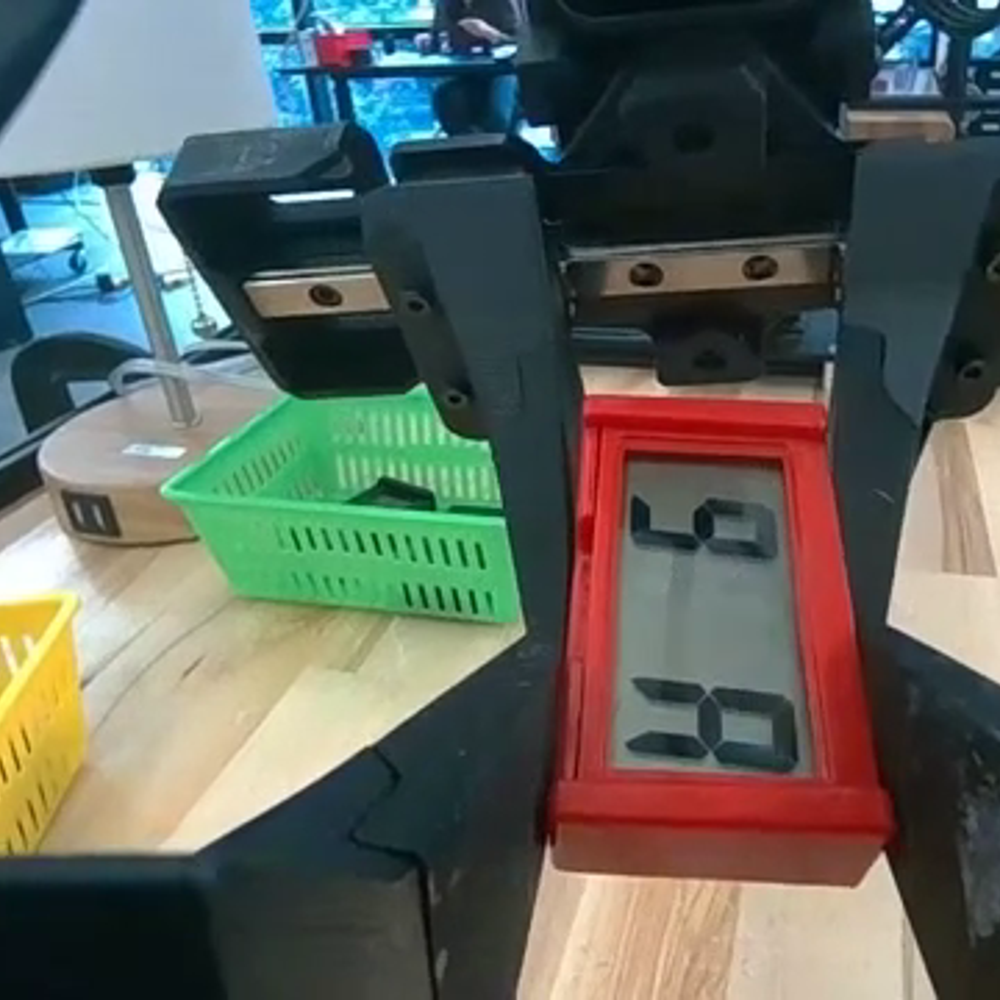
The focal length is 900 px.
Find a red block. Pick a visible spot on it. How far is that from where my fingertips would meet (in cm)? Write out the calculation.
Where the fingertips would meet: pixel (717, 666), depth ≈ 11.0 cm
Red block: pixel (709, 640), depth ≈ 10.5 cm
Ahead = object depth − fingertip depth = 10.5 − 11.0 = -0.5 cm
Right of the fingertips ≈ -0.1 cm
Down from the fingertips ≈ -0.4 cm
Distance = √(ahead² + right² + down²) = √((-0.5)² + (-0.1)² + (-0.4)²) = 0.6 cm
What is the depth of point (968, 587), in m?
0.375
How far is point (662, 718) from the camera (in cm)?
9.8
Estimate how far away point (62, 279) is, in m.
3.669
